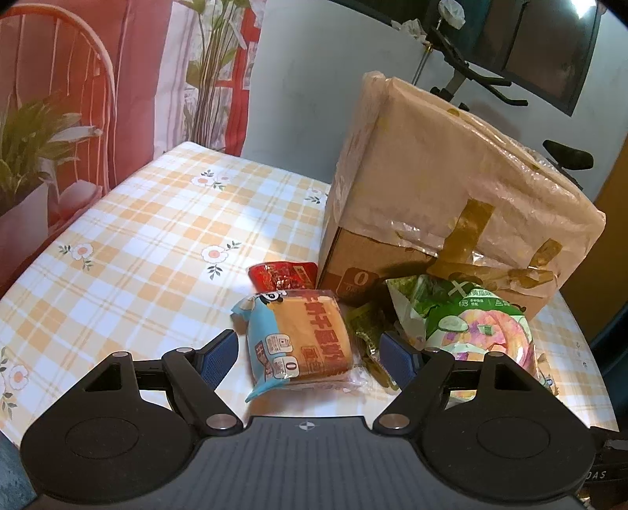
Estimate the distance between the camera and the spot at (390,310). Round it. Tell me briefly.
Looks like 29cm.

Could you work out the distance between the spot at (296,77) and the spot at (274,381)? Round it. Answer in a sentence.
They're about 123cm apart.

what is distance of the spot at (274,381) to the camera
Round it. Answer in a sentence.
That's 19cm.

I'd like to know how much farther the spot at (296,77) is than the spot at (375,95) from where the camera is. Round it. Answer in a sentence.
It's 86cm farther away.

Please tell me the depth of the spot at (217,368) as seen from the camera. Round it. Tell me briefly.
Around 11cm.

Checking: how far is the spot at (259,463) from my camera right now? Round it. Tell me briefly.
Somewhere near 5cm.

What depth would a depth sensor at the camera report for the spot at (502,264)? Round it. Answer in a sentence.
Its depth is about 24cm.

